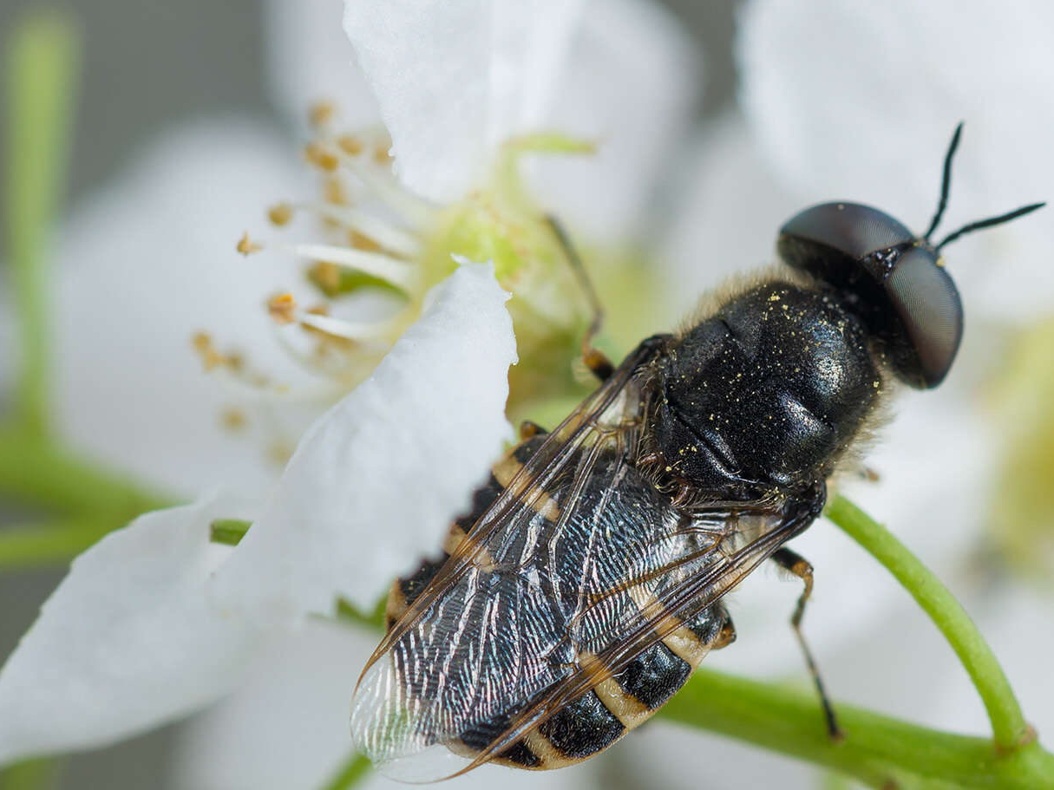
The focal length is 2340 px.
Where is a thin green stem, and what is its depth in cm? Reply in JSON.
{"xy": [36, 186], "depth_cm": 4.1}
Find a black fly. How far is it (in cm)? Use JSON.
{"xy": [658, 506], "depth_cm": 3.1}
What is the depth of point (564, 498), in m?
0.031
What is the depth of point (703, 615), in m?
0.031
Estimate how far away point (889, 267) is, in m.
0.032
